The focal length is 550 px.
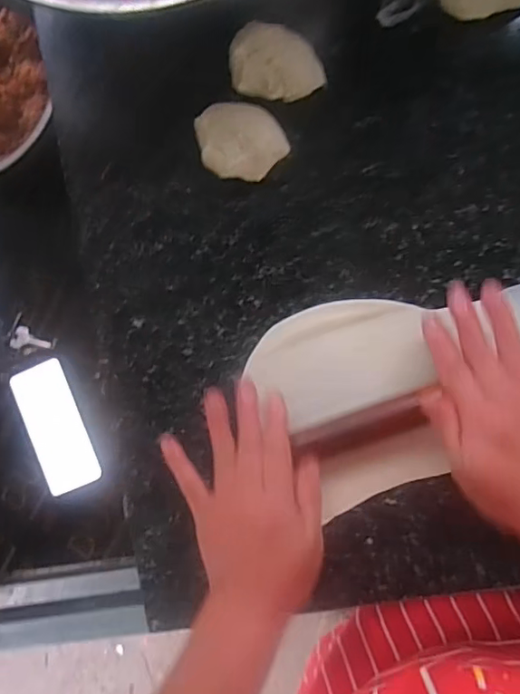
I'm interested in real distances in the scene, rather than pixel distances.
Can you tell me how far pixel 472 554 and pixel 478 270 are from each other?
0.725 feet

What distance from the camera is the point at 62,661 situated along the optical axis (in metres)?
1.362

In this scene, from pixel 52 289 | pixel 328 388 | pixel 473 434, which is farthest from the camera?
pixel 52 289

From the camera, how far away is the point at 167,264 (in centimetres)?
46.5

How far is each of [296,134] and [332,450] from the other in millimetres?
256

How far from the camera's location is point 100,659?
1336 millimetres

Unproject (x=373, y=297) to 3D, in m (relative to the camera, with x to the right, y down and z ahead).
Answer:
(0.091, -0.039, 0.439)

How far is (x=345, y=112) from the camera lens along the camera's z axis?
0.439m

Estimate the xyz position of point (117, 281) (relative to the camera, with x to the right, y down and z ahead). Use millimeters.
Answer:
(-122, -56, 470)

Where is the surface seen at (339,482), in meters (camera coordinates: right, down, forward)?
(0.063, 0.108, 0.437)

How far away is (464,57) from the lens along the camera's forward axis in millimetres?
432

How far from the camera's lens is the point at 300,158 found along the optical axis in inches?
17.47

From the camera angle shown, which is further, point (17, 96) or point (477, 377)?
point (17, 96)

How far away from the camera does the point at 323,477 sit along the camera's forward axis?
1.440 feet

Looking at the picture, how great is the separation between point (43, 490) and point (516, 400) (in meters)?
0.563

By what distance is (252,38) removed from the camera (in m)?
0.411

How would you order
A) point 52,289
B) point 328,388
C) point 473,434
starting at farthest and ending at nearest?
point 52,289, point 328,388, point 473,434

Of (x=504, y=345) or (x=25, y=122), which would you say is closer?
(x=504, y=345)

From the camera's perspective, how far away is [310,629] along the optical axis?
0.826 meters

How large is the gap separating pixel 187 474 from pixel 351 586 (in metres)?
0.160

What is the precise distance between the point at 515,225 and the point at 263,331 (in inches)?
8.32

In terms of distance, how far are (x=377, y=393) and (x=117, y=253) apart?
247mm

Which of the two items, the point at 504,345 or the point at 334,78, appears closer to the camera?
the point at 504,345
